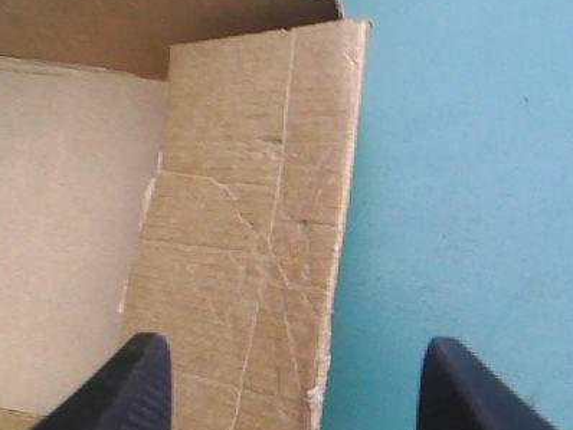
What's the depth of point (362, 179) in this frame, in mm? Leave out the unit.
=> 351
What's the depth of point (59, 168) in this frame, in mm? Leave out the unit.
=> 356
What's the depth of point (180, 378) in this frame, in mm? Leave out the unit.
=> 255
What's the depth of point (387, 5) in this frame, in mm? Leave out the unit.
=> 366
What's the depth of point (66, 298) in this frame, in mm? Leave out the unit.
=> 346
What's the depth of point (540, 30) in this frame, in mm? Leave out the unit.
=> 353
